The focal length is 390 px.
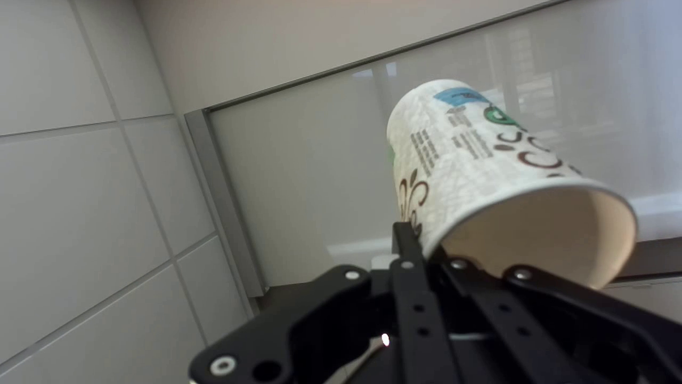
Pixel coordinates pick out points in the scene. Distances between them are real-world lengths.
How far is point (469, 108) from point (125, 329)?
1.29 metres

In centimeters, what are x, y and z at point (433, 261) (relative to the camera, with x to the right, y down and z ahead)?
(3.0, 2.2, 13.1)

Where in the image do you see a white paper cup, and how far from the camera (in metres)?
[468,155], 0.147 metres

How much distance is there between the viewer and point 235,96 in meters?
1.49

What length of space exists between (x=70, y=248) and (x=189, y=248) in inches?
18.18

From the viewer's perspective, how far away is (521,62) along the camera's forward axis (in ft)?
4.14

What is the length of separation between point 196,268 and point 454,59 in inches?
47.41

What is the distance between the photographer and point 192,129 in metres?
1.56

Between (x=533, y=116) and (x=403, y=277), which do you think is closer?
(x=403, y=277)

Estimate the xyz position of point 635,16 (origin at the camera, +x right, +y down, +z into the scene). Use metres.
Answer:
(0.864, -0.529, 1.160)

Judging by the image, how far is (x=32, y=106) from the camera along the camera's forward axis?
102.6 centimetres

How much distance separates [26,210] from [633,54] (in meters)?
1.74

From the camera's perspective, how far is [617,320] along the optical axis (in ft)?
0.32

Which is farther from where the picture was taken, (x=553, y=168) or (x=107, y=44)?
(x=107, y=44)

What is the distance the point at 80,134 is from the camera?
3.731ft

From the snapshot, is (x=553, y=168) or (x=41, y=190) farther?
(x=41, y=190)

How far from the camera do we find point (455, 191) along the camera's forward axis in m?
0.14

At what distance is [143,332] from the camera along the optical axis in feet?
4.01
